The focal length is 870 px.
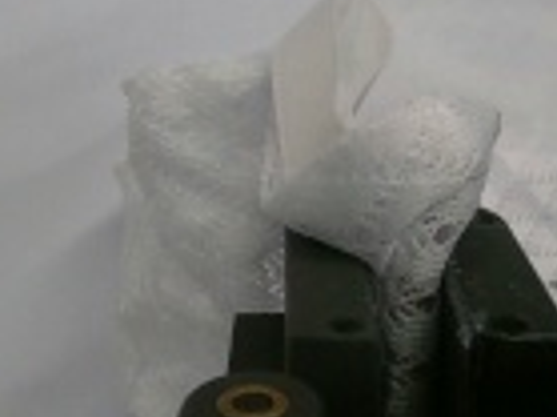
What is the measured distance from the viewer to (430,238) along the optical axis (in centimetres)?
9.7

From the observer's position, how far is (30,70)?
0.173 m

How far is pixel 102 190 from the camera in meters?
0.166

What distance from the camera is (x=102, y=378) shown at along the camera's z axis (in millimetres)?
148

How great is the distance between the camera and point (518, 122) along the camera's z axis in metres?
0.216

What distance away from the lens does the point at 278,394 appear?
76 mm

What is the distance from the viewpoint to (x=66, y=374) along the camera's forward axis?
0.147 metres

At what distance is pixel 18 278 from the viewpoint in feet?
0.501

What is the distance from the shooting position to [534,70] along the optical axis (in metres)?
0.230
